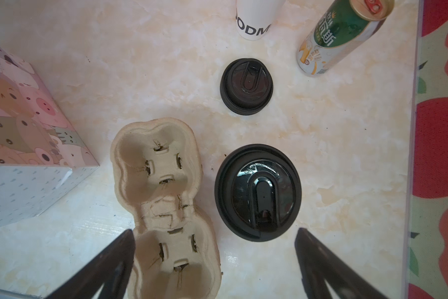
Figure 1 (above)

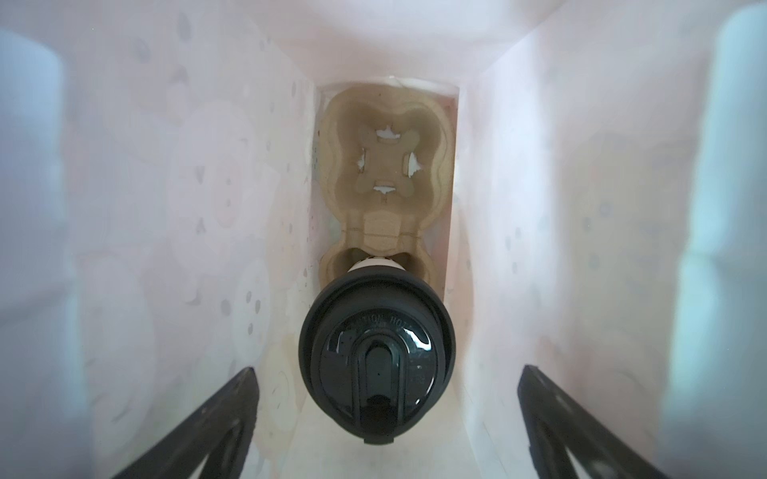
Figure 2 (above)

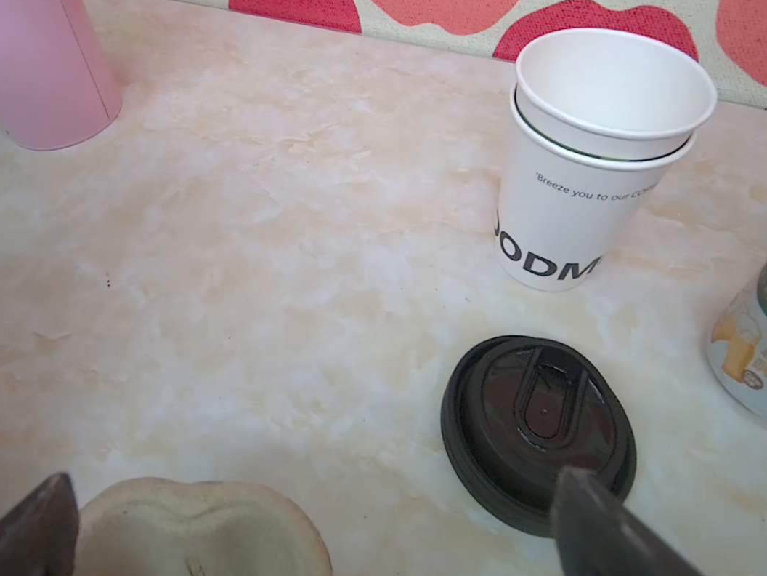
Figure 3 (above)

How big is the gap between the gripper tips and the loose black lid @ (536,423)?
180 mm
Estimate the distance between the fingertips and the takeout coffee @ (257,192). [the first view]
72 mm
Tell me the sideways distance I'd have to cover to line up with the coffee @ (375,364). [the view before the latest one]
left: 4 mm
